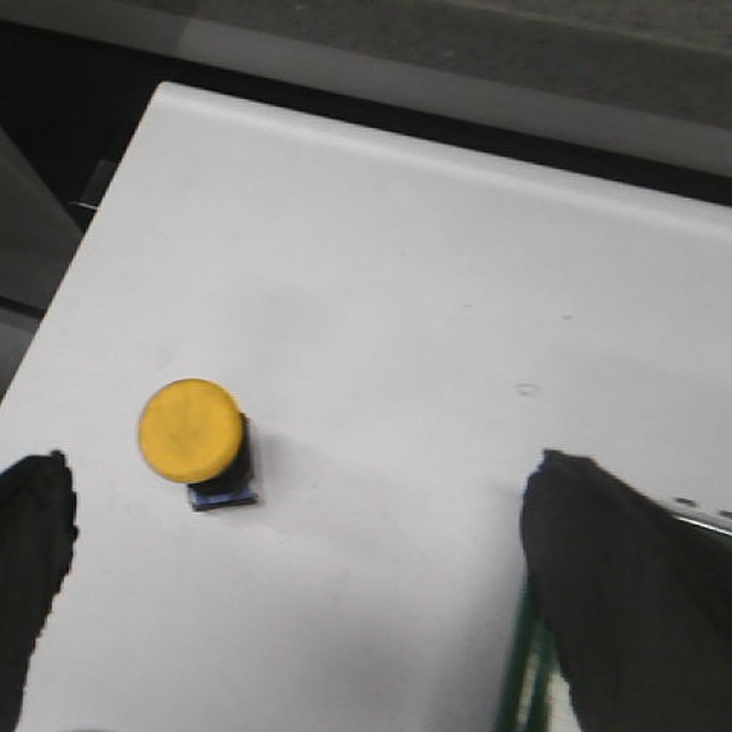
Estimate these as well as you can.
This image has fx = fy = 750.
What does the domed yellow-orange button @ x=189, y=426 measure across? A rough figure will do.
about 4 cm

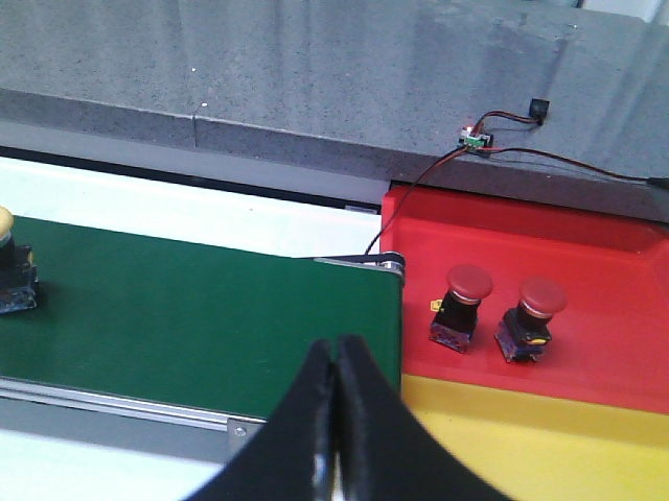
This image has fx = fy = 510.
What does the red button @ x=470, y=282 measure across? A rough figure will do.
about 4 cm

